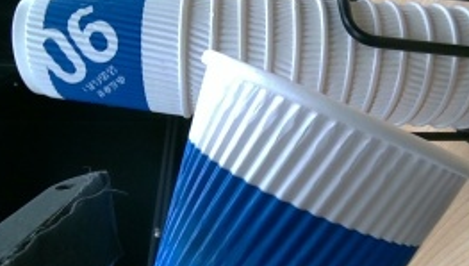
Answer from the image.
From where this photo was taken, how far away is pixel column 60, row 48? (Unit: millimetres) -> 218
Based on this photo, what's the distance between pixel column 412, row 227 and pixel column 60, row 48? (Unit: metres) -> 0.20
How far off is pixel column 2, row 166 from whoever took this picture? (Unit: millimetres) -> 1448
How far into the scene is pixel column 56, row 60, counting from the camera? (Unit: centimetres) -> 22
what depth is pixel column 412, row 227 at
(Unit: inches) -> 3
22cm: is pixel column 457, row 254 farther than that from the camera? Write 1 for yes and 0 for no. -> 1
